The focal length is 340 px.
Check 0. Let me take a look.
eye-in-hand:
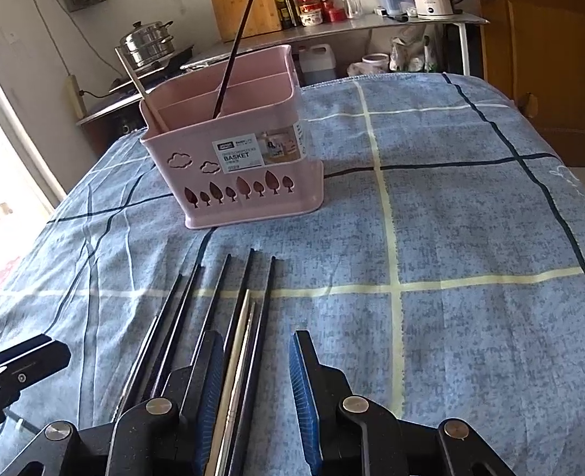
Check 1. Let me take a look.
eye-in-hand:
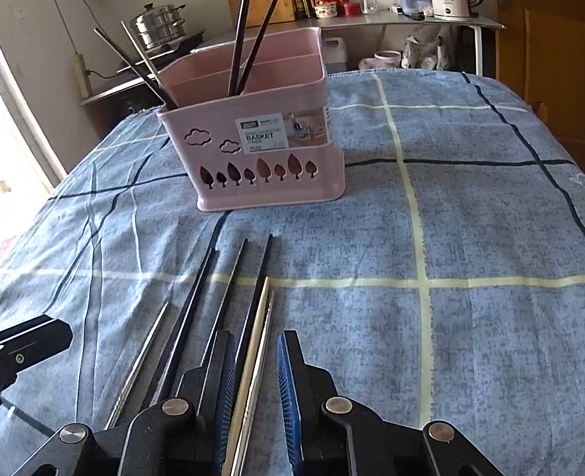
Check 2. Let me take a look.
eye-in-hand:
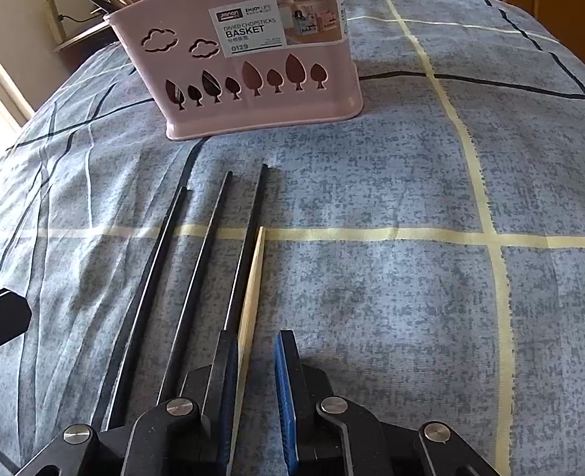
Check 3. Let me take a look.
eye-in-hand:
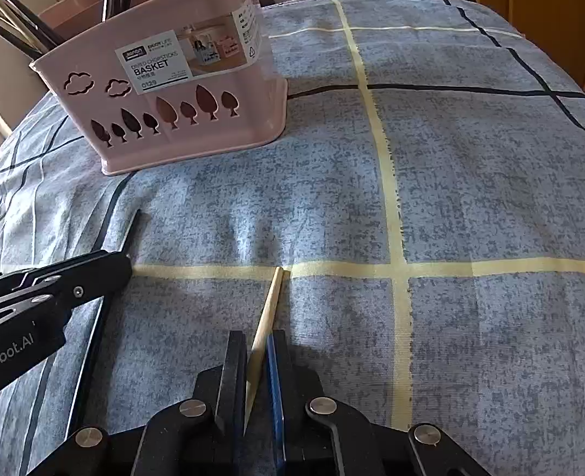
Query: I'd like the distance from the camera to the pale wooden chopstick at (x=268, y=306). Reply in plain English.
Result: The pale wooden chopstick at (x=268, y=306) sits about 133 mm away.
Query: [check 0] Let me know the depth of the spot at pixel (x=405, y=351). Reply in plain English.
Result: Looks like 190 mm.
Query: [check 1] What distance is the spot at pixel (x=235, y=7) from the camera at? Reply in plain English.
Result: I'd say 1330 mm.
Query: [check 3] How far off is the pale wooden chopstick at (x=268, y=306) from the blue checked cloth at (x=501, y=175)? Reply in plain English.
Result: Roughly 138 mm.
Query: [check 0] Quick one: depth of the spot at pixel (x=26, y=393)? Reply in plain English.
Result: Roughly 214 mm.
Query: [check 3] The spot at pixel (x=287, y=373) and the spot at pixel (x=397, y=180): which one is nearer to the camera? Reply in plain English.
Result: The nearer one is the spot at pixel (x=287, y=373).
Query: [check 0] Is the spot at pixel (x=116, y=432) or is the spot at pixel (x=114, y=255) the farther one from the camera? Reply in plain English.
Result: The spot at pixel (x=114, y=255) is further.
